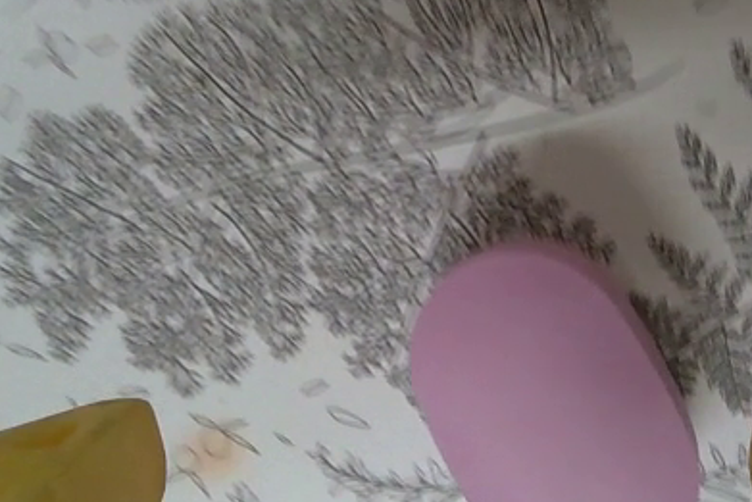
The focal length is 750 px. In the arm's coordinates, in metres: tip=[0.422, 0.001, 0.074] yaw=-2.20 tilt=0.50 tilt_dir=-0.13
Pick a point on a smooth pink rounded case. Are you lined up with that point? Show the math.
Smooth pink rounded case: pixel (543, 385)
Going straight down, the gripper lands at: (499, 365)
Error right in the image ≈ 0.007 m
Error up in the image ≈ -0.002 m
Image right, in the arm's axes = (cos(yaw), sin(yaw)) = (cos(-2.20), sin(-2.20)) = (-0.589, -0.808)
Image up, in the arm's axes = (-sin(yaw), cos(yaw)) = (0.808, -0.589)
Move = error right · image right + error up · image up = 0.007 · (-0.589, -0.808) + (-0.002) · (0.808, -0.589) = (-0.006, -0.004) m
New position = tip + move = (0.422, 0.001) + (-0.006, -0.004) = (0.416, -0.003) m
Length of the move = √((-0.006)² + (-0.004)²) = 0.007 m
Lined up (within 0.02 m)? 0.007 < 0.02, so yes
